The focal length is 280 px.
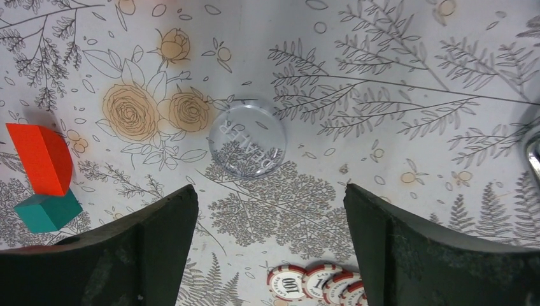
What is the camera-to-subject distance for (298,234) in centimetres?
20.8

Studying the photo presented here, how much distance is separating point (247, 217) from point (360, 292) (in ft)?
0.350

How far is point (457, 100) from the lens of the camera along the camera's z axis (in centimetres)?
15.3

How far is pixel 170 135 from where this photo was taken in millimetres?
185

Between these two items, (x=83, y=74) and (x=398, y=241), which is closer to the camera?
(x=398, y=241)

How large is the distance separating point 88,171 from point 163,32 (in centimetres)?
12.4

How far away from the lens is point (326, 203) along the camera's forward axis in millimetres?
193

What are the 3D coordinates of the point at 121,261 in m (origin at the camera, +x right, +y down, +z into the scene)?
(-0.040, 0.028, 0.072)

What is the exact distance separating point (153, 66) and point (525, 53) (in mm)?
204

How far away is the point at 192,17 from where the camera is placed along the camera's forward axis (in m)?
0.152

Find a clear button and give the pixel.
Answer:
[247,146]

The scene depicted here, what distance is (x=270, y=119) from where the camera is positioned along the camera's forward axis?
0.554 ft

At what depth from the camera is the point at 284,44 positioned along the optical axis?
152mm

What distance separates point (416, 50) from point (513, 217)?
131 millimetres

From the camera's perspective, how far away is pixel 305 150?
0.582 feet

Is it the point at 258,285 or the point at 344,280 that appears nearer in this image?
the point at 344,280

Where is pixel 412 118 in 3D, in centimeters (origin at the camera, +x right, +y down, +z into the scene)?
(8.2, -2.2, 16.1)
